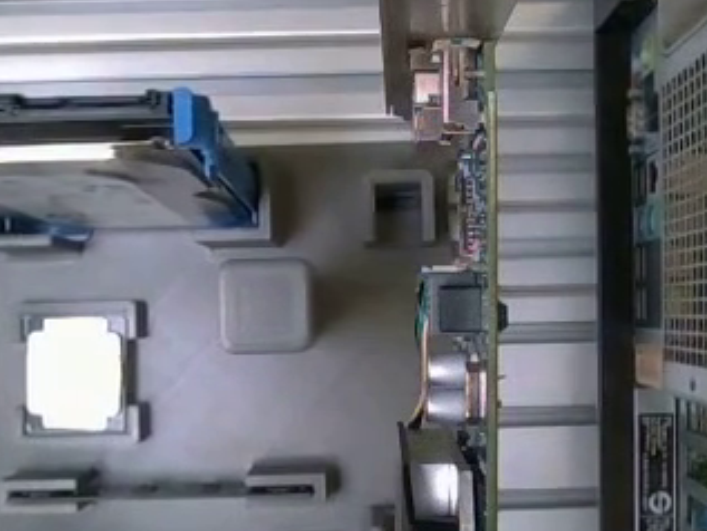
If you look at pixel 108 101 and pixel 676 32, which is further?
pixel 676 32

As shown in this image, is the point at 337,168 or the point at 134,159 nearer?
the point at 134,159

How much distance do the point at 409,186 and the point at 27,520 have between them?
23.3cm

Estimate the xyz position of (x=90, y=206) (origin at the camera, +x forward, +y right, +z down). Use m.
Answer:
(0.346, -0.102, -0.022)

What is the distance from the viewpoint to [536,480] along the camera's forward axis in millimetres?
407

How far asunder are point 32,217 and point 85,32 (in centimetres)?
10.5

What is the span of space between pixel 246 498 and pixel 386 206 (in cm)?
14.4

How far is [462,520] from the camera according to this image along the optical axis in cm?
14.4

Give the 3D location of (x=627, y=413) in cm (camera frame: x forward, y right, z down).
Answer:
(38.9, 12.3, 6.7)

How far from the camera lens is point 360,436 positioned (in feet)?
1.33

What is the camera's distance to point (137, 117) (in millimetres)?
264

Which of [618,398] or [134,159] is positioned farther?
[618,398]

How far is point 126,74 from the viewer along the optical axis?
0.42m

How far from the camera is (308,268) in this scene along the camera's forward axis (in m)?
0.40

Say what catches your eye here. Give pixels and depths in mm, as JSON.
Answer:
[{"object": "gpu", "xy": [462, 344], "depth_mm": 159}]

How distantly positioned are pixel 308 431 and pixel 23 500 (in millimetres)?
132

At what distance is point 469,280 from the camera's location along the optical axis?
0.16 metres

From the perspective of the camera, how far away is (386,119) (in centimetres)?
41.7
